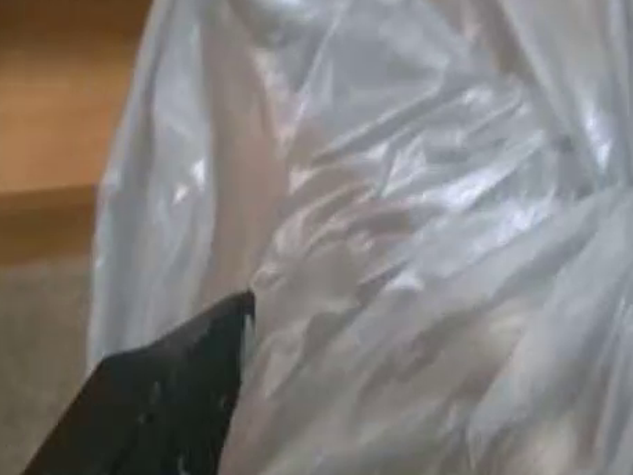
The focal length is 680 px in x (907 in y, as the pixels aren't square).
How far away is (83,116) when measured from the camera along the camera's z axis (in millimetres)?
429

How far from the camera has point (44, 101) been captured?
43.5 cm

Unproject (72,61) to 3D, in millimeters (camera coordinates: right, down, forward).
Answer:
(-146, -80, 451)

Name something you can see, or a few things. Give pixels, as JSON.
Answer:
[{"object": "garbage bag", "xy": [532, 285]}]

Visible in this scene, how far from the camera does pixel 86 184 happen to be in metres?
0.406

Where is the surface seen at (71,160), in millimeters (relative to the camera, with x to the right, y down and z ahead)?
(-136, -31, 414)

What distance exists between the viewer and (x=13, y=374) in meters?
0.428

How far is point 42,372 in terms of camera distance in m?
0.429

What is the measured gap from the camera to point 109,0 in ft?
1.561

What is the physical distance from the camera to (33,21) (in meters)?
0.468

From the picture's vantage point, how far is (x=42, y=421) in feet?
1.370
